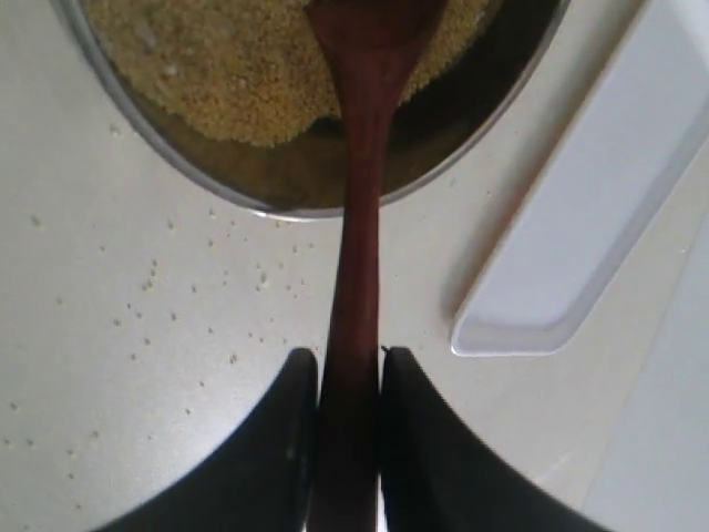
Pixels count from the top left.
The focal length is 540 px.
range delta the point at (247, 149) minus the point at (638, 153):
-24.9 cm
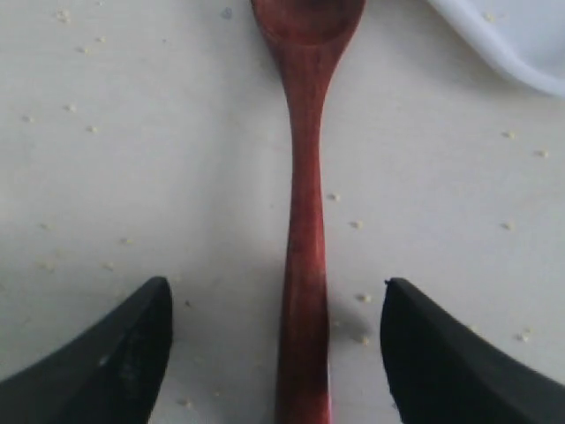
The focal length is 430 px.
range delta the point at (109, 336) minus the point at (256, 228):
-5.3 cm
